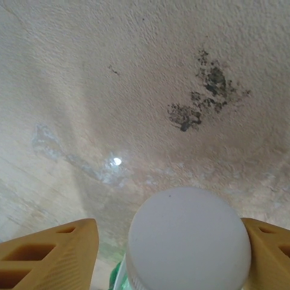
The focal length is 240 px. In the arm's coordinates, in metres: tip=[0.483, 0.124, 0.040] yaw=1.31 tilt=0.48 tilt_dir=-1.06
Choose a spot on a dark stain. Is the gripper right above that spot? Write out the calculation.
Dark stain: pixel (206, 96)
Spot straight below the gripper: (186, 179)
Error right in the picture: about 0.004 m
Error up in the picture: about 0.048 m
Picture right, in the arm's axes = (cos(yaw), sin(yaw)) = (cos(1.31), sin(1.31)) = (0.258, 0.966)
Picture up, in the arm's axes = (-sin(yaw), cos(yaw)) = (-0.966, 0.258)
Move = error right * picture right + error up * picture up = 0.004 * (0.258, 0.966) + 0.048 * (-0.966, 0.258) = (-0.045, 0.016) m
New position = tip + move = (0.483, 0.124) + (-0.045, 0.016) = (0.438, 0.140) m
Distance to move = sqrt((-0.045)^2 + 0.016^2) = 0.048 m
Lined up (within 0.02 m)? 0.048 >= 0.02, so no
